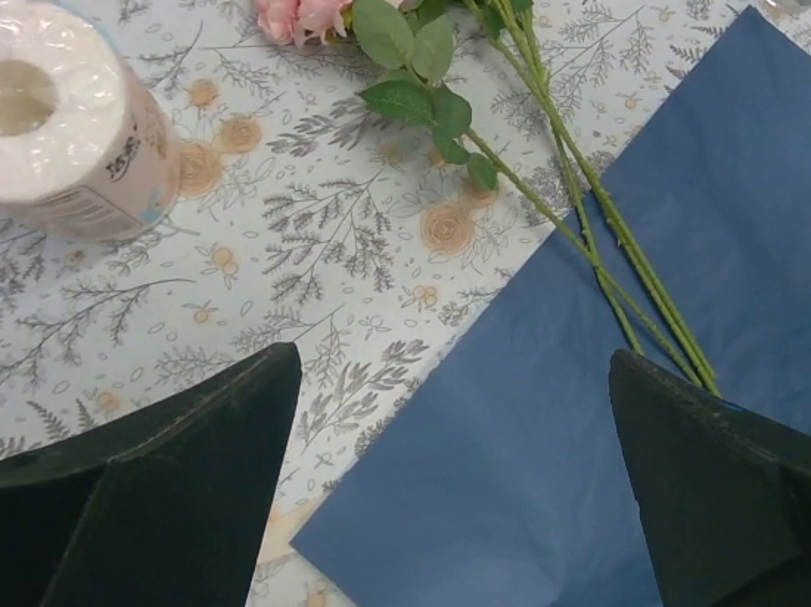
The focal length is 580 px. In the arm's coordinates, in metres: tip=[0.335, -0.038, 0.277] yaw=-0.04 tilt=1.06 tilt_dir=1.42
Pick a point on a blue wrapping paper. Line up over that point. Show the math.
Blue wrapping paper: pixel (779, 202)
Spot straight below the gripper: (385, 377)
Error right in the picture ≈ 0.319 m
Error up in the picture ≈ 0.145 m
Picture right, in the arm's axes = (cos(yaw), sin(yaw)) = (cos(-0.04), sin(-0.04)) = (0.999, -0.040)
Picture up, in the arm's axes = (-sin(yaw), cos(yaw)) = (0.040, 0.999)
Move = error right * picture right + error up * picture up = 0.319 * (0.999, -0.040) + 0.145 * (0.040, 0.999) = (0.324, 0.132) m
Goal = tip + move = (0.335, -0.038) + (0.324, 0.132) = (0.659, 0.094) m
Distance to move = sqrt(0.324^2 + 0.132^2) = 0.350 m
Lined up to begin with (within 0.02 m)? 0.350 >= 0.02, so no
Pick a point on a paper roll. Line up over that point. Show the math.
Paper roll: pixel (87, 145)
Spot straight below the gripper: (385, 377)
Error right in the picture ≈ -0.159 m
Error up in the picture ≈ 0.111 m
Picture right, in the arm's axes = (cos(yaw), sin(yaw)) = (cos(-0.04), sin(-0.04)) = (0.999, -0.040)
Picture up, in the arm's axes = (-sin(yaw), cos(yaw)) = (0.040, 0.999)
Move = error right * picture right + error up * picture up = -0.159 * (0.999, -0.040) + 0.111 * (0.040, 0.999) = (-0.154, 0.117) m
Goal = tip + move = (0.335, -0.038) + (-0.154, 0.117) = (0.181, 0.079) m
Distance to move = sqrt((-0.154)^2 + 0.117^2) = 0.193 m
Lined up to begin with (within 0.02 m)? 0.193 >= 0.02, so no
